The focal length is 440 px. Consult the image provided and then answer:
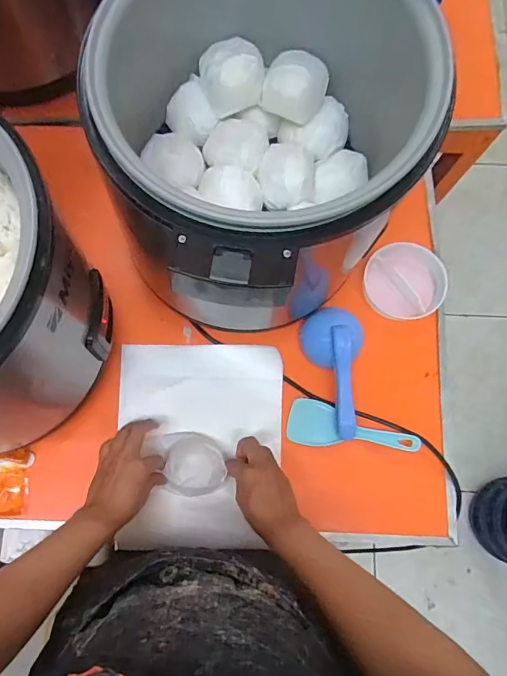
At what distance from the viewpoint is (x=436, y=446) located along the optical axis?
2.313ft

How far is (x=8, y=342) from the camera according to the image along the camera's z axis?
0.38 meters

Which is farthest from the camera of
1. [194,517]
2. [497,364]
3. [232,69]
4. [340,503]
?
[497,364]

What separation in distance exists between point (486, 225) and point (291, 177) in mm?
1327

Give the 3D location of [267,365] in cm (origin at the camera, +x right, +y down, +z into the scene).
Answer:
(1.7, 4.6, 69.3)

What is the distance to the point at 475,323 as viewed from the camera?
63.75 inches

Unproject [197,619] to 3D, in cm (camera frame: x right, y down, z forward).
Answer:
(-4.8, 24.1, 35.1)

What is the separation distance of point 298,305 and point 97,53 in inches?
14.87

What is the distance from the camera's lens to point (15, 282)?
1.256 feet

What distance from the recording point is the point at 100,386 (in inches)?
26.37

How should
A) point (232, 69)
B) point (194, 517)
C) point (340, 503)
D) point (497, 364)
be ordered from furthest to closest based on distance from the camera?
point (497, 364)
point (340, 503)
point (194, 517)
point (232, 69)

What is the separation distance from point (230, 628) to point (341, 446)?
42.5cm

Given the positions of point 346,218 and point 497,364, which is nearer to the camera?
point 346,218

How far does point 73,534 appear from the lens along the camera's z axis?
0.46 metres

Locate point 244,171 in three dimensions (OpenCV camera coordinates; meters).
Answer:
(-0.017, -0.211, 0.602)

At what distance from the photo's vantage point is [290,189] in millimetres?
593

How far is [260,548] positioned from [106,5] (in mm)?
666

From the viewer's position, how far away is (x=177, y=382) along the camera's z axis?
0.68 m

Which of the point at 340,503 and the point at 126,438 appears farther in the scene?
the point at 340,503

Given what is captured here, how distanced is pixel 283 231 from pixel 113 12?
0.915 feet

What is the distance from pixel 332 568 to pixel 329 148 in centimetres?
52.9

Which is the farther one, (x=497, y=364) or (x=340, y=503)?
(x=497, y=364)

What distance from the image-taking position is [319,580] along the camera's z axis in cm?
46.8
